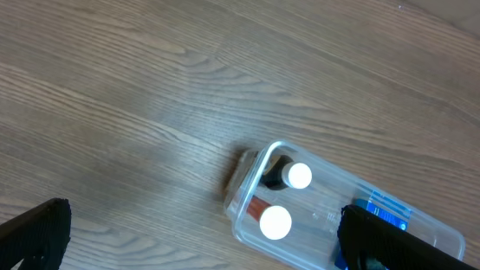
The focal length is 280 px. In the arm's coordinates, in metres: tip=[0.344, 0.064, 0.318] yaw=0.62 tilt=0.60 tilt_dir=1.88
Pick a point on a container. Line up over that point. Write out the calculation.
Container: pixel (308, 248)
Spot straight below the gripper: (157, 161)
Offset right in the image ~ 0.240 m
Offset up in the image ~ -0.138 m
Image right, in the arm's axes = (cos(yaw), sin(yaw)) = (cos(0.62), sin(0.62)) = (0.814, 0.581)
Image up, in the arm's axes = (-sin(yaw), cos(yaw)) = (-0.581, 0.814)
Move = offset right * image right + offset up * image up = 0.240 * (0.814, 0.581) + (-0.138) * (-0.581, 0.814) = (0.276, 0.027) m
Target = tip + move = (0.344, 0.064) + (0.276, 0.027) = (0.620, 0.091) m
Length of the move = sqrt(0.276**2 + 0.027**2) = 0.277 m
Lined up before moving (within 0.02 m)? 0.277 >= 0.02, so no
